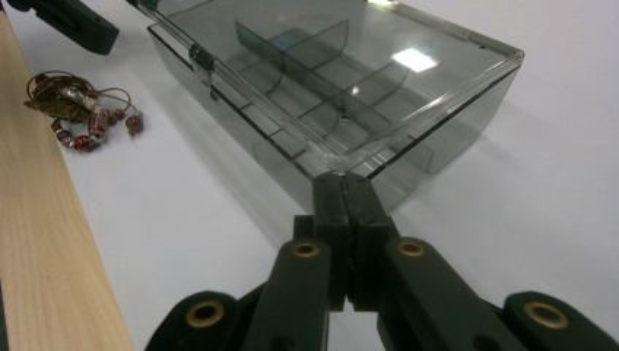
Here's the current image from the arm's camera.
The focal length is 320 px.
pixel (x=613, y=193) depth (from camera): 16.0 cm
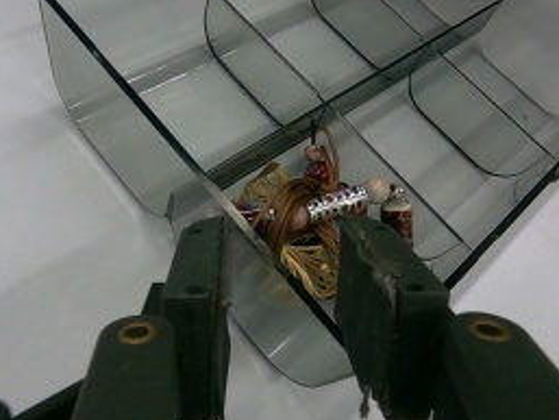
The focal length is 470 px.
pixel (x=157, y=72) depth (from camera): 17.0 cm
